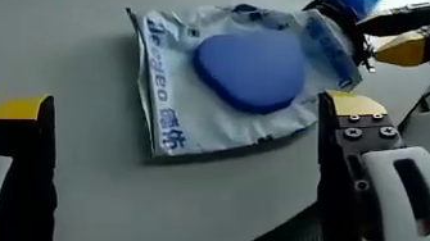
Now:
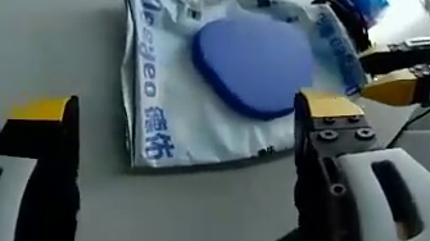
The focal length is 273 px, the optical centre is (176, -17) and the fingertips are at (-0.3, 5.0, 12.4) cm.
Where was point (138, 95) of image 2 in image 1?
[153, 100]
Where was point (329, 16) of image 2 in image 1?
[318, 19]
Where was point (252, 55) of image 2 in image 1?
[246, 61]
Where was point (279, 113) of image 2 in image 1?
[275, 107]
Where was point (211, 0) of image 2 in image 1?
[207, 20]
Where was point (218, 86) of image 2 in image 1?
[219, 89]
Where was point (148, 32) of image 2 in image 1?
[156, 51]
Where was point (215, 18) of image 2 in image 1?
[212, 34]
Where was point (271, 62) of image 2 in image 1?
[264, 65]
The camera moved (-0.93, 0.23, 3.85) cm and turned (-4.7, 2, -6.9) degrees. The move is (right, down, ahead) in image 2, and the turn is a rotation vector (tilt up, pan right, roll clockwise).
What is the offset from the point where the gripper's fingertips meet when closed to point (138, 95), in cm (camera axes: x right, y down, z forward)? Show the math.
Same point in image 1: (153, 100)
Lens distortion: small
With the camera's turn undone = (153, 100) rotated by (4.7, -2, 6.9) degrees = (132, 71)
Parallax in y = 71 - 95 = -24 px
Pixels from centre = 71 - (-17) = 88 px
Depth = (focal length * move down - pixels from centre * move ahead) / parallax = (273 * 0.23 - 88 * 3.85) / (-24) = (62.79 - 338.8) / (-24) = -276.01 / (-24) = 11.5 cm
Right of the camera ~ -1.7 cm
Down from the camera ~ 5.1 cm
Offset = (right, down, depth) - fingertips = (-1.7, 5.1, 11.5) - (-0.3, 5.0, 12.4) = (-1.4, 0.1, -0.9) cm
Between the fingers? yes
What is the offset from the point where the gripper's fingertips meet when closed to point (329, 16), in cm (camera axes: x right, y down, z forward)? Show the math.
Same point in image 1: (318, 19)
Lens distortion: too large to triangulate
Depth ~ 23.2 cm
Right of the camera ~ 14.7 cm
Down from the camera ~ 3.2 cm
Offset = (right, down, depth) - fingertips = (14.7, 3.2, 23.2) - (-0.3, 5.0, 12.4) = (15.0, -1.8, 10.8) cm
Between the fingers? no
